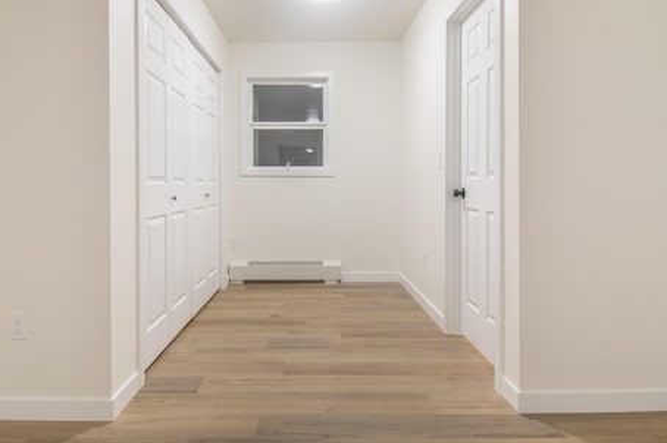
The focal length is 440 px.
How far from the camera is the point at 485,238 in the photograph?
2.70 m

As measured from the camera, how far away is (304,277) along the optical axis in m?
4.68

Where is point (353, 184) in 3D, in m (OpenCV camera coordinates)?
(0.20, -0.41, 4.77)

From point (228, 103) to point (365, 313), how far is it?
8.43 feet

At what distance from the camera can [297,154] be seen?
4.82 metres

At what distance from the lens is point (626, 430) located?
193 cm

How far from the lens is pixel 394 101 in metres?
4.73

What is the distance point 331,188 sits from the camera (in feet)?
15.6

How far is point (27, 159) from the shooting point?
5.93ft

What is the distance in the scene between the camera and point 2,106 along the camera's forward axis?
70.5 inches

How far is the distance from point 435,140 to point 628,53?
1501 mm

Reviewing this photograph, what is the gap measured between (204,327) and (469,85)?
2.47 m

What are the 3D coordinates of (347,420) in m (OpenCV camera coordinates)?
(0.05, 0.84, 1.95)

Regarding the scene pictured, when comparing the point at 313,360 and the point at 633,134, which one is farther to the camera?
the point at 313,360

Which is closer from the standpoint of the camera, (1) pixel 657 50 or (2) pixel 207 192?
(1) pixel 657 50

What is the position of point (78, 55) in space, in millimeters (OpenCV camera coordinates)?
(-1090, -712, 1792)

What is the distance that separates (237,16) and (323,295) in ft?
8.76

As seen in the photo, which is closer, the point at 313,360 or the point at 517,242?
the point at 517,242

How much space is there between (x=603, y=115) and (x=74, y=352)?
250 centimetres

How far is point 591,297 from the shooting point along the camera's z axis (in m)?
2.04

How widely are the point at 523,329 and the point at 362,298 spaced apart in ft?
7.14

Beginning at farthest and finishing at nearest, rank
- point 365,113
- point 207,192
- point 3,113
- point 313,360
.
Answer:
1. point 365,113
2. point 207,192
3. point 313,360
4. point 3,113

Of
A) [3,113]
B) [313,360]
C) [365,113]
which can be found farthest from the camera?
[365,113]
